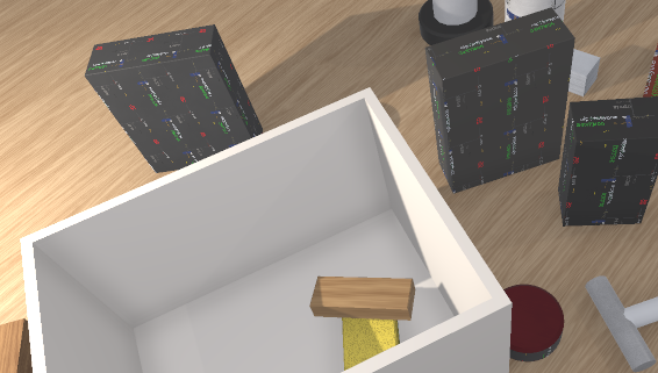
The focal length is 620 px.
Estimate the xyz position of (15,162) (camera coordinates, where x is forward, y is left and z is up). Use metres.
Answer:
(1.078, 0.520, 0.040)

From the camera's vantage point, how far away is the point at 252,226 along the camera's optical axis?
2.516 ft

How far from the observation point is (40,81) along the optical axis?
1.199 meters

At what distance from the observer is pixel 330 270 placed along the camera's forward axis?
0.812 metres

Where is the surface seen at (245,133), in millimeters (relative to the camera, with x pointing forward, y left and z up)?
(918, 120, 78)

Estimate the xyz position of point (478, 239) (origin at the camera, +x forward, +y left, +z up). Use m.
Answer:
(0.792, -0.196, -0.070)

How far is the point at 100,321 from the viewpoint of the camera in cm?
73.3

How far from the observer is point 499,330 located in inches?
20.98

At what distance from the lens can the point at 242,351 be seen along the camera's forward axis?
77.0 centimetres

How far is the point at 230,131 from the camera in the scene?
3.005ft

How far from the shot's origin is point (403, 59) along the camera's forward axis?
3.366 feet

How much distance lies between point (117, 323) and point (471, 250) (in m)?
0.471

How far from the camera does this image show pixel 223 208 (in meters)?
0.726
